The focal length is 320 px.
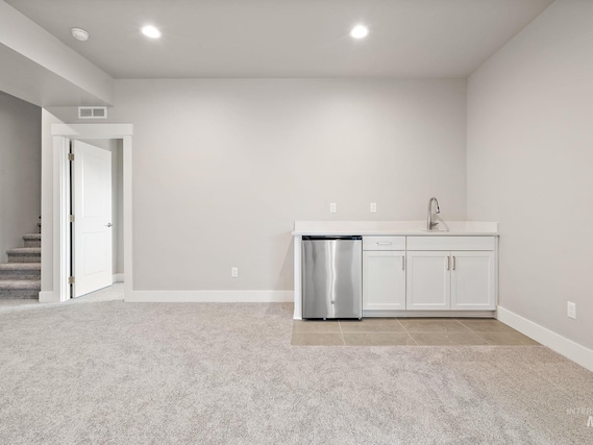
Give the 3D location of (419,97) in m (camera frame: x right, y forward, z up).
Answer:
(1.45, 3.69, 1.47)

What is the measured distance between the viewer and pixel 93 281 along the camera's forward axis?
435 cm

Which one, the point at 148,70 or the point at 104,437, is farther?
the point at 148,70

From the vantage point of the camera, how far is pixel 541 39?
2.47 meters

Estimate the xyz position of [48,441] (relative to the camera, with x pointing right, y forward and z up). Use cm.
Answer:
(-110, 147, -98)

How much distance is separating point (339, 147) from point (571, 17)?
7.22 feet

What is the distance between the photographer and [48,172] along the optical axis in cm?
392

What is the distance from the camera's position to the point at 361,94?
146 inches

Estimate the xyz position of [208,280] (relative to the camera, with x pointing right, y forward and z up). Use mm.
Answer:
(-1034, 3838, -694)

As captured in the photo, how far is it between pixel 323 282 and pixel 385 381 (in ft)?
4.33

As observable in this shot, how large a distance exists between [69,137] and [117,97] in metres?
0.76

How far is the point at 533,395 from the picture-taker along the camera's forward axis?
1.74 metres

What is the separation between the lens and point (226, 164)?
3818 mm

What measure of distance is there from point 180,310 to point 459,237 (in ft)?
9.83

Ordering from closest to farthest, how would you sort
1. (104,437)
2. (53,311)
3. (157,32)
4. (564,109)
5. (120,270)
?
(104,437), (564,109), (157,32), (53,311), (120,270)

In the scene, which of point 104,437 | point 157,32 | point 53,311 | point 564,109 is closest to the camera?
point 104,437

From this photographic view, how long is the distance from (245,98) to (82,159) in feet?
7.32

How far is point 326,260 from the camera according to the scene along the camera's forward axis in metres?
3.14

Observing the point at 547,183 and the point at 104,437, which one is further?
the point at 547,183

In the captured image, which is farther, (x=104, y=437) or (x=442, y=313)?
(x=442, y=313)

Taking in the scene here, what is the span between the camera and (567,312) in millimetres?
2239

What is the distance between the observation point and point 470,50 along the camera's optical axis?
3.02m

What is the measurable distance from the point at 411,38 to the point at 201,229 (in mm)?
2949
